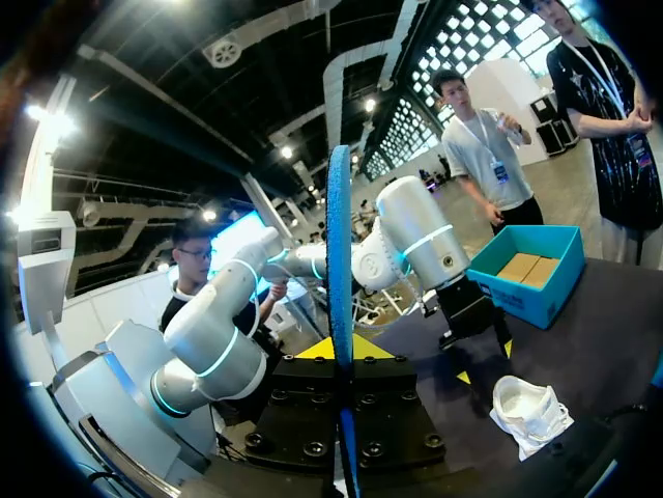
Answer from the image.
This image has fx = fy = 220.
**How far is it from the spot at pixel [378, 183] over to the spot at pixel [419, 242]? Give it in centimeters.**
699.4 cm

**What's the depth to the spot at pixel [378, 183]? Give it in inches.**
269.5 in

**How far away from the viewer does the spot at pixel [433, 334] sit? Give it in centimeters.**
71.7 cm

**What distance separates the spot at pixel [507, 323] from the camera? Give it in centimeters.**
50.8 cm

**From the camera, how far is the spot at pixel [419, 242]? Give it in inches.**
12.7 in

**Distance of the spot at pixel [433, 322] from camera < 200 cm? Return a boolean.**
True

